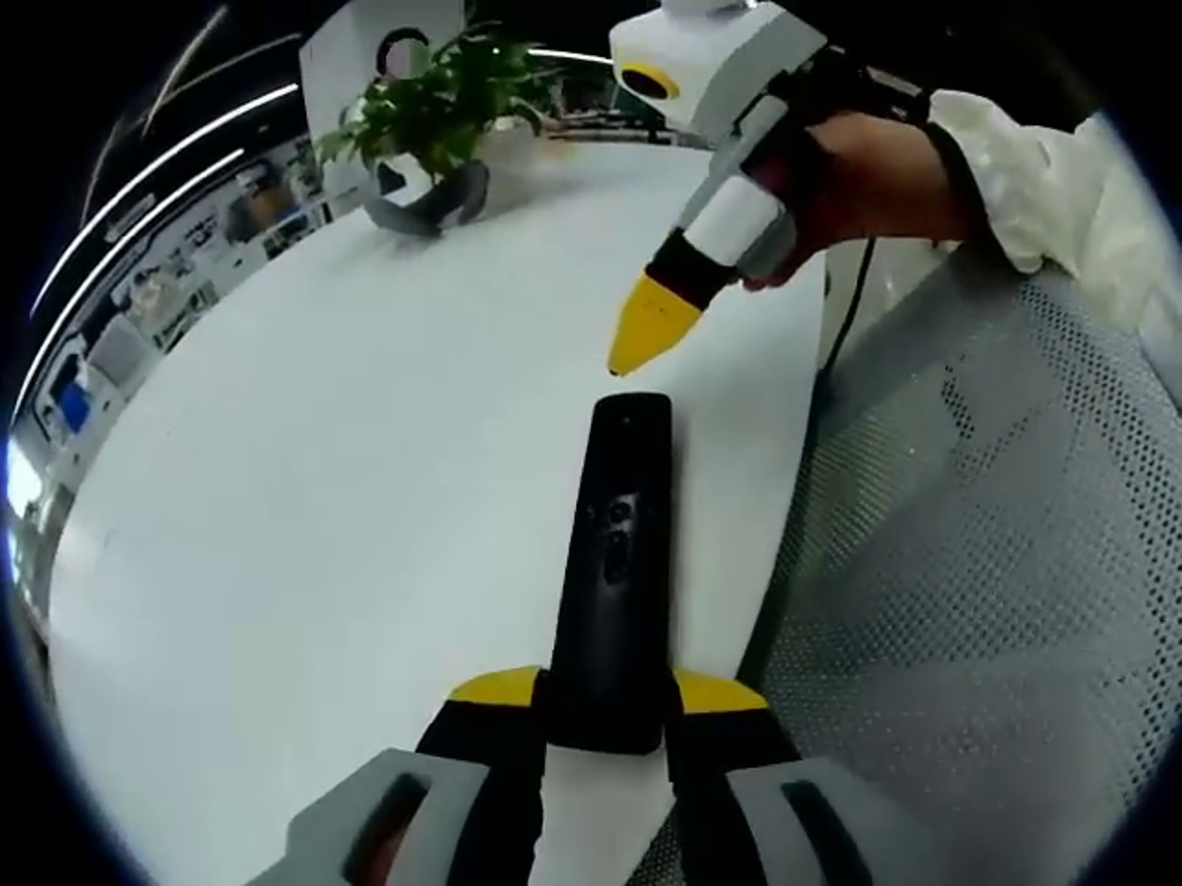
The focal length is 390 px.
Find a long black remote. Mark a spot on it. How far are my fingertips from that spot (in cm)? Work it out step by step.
Where the fingertips would meet: pixel (602, 624), depth ≈ 12.4 cm
Long black remote: pixel (604, 683), depth ≈ 10.2 cm
Forward = object depth - fingertip depth = 10.2 - 12.4 = -2.2 cm
Right of the fingertips ≈ 0.1 cm
Down from the fingertips ≈ 1.0 cm
Total distance = sqrt(forward^2 + right^2 + down^2) = sqrt((-2.2)^2 + 0.1^2 + 1.0^2) = 2.4 cm
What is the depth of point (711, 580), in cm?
14.4
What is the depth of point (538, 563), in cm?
15.0
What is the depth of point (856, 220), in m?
0.112
